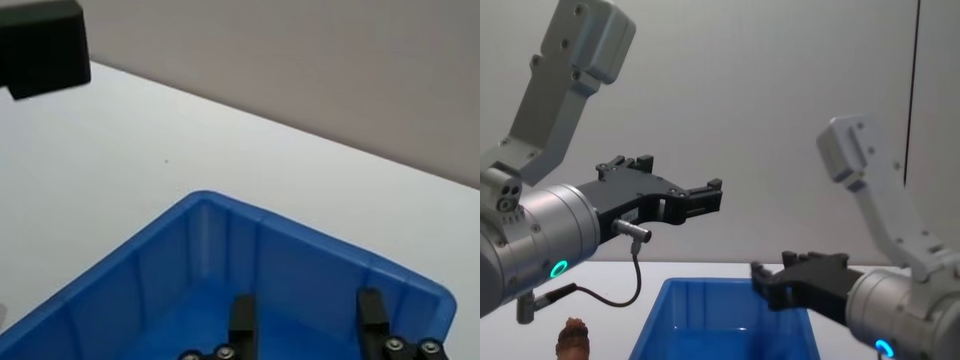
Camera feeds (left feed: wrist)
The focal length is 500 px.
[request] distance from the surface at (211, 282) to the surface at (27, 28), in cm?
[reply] 27.5 centimetres
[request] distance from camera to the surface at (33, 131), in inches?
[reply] 21.2 inches
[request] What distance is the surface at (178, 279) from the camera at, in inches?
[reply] 13.6 inches
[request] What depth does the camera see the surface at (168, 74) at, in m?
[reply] 0.654 metres
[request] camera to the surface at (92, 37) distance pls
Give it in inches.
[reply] 27.1 inches
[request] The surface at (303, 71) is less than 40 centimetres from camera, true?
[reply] no
